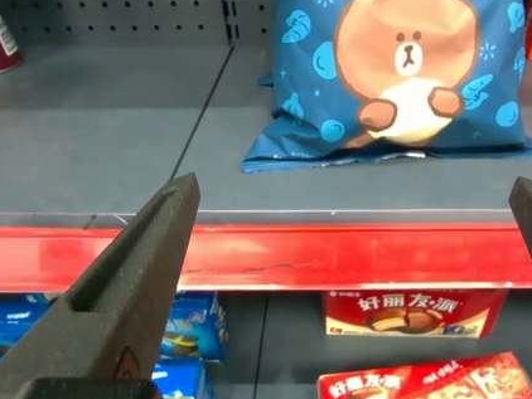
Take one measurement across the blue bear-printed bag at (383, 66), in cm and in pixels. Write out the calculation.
Physical size ≈ 15.6 cm
Opposite edges: (272, 73), (525, 58)
Size in pixels = sqrt((525 - 272)^2 + (73 - 58)^2) = 253 px
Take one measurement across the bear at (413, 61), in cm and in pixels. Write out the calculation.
Physical size ≈ 8.0 cm
Opposite edges: (337, 61), (475, 61)
Size in pixels = 475 - 337 = 138 px
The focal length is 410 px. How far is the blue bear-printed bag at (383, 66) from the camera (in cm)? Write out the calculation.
Distance from the camera = focal length * physical size / size in pixels = 410 * 15.6 / 253 = 25.3 cm
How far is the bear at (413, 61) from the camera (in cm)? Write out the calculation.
Distance from the camera = focal length * physical size / size in pixels = 410 * 8.0 / 138 = 23.8 cm
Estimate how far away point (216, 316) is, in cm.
51.7
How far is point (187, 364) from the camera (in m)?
0.459
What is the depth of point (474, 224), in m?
0.235
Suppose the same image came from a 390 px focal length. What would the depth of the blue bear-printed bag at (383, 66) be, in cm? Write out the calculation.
Distance from the camera = focal length * physical size / size in pixels = 390 * 15.6 / 253 = 24.0 cm
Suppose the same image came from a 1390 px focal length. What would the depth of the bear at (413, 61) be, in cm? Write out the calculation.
Distance from the camera = focal length * physical size / size in pixels = 1390 * 8.0 / 138 = 80.6 cm
